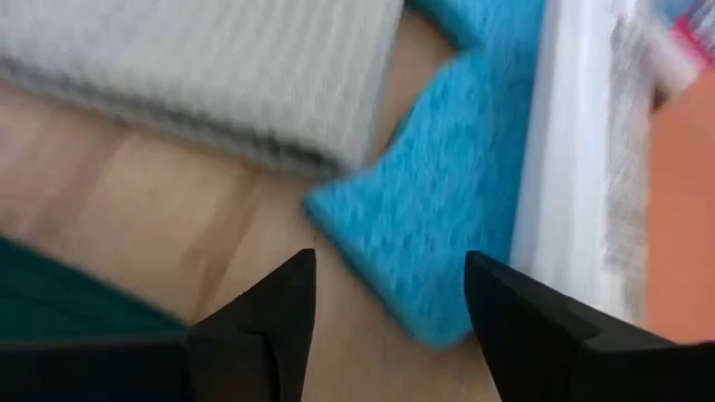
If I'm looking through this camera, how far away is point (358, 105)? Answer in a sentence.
The camera is 118 millimetres from point (358, 105).
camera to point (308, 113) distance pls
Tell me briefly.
Close to 111 millimetres.
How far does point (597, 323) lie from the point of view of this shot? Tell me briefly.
About 63 millimetres from the camera.
